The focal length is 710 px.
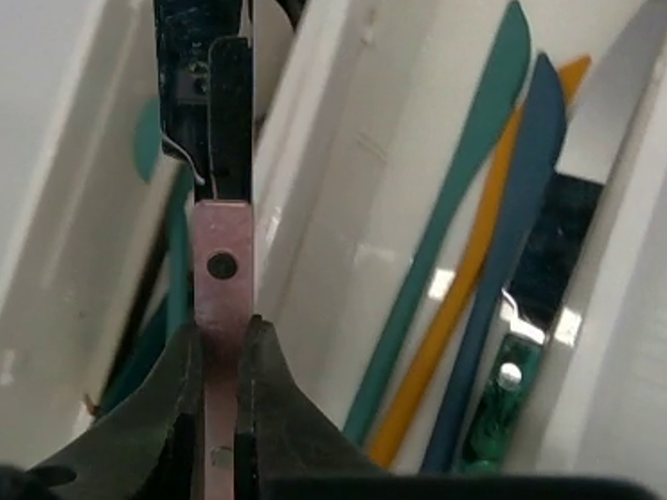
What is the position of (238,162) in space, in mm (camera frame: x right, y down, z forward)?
(-16, -15, 121)

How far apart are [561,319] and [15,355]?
19.0 centimetres

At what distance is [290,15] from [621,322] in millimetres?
144

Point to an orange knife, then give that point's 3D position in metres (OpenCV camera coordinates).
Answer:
(459,299), at (0.039, 0.016, 0.230)

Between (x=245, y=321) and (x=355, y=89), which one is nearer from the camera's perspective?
(x=245, y=321)

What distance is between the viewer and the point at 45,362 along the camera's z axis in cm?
26.8

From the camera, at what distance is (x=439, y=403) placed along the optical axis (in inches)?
9.04

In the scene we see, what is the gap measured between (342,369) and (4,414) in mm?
131

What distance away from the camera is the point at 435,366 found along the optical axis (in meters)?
0.231

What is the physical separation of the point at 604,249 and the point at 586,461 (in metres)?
0.079

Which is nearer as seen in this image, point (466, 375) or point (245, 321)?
point (245, 321)

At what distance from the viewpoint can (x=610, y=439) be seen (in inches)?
8.48

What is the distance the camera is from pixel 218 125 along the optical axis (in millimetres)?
118

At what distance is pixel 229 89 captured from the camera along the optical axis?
0.380ft

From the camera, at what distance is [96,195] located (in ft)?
0.874

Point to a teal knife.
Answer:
[462,155]

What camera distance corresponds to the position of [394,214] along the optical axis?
24.8cm

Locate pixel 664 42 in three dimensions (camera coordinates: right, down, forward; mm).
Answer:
(97, -61, 220)

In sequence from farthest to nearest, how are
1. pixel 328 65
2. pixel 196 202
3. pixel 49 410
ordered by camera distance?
pixel 49 410 → pixel 328 65 → pixel 196 202
